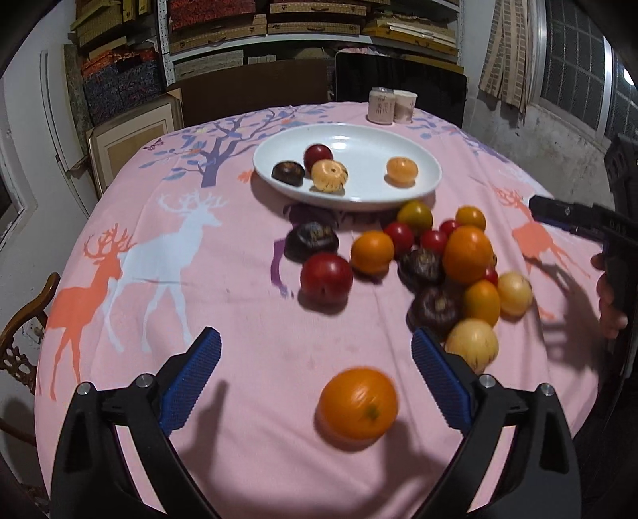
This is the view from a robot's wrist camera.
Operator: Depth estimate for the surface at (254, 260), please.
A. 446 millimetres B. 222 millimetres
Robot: B.
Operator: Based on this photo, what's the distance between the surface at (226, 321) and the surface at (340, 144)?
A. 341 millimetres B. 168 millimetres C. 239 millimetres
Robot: A.
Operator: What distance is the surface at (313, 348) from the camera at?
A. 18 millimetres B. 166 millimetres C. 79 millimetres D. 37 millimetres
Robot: B.
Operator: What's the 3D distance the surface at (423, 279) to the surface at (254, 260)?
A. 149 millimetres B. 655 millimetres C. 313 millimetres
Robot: A.
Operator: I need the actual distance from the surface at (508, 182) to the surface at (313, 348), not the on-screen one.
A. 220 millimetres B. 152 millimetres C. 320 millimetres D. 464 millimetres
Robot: D.
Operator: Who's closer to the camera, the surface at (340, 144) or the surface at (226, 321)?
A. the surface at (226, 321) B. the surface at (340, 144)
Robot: A.
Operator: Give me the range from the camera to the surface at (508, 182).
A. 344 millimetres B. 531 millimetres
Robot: A.
